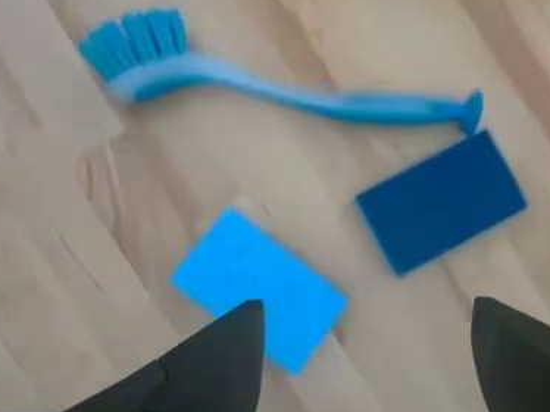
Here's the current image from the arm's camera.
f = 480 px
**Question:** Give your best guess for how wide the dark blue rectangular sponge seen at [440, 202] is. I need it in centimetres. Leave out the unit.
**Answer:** 6.1

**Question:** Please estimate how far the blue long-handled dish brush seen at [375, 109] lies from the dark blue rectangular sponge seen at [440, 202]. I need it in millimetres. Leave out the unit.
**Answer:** 76

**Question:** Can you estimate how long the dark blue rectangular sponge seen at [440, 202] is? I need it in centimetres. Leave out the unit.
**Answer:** 10.4

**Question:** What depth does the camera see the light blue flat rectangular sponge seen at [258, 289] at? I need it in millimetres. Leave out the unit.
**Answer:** 314

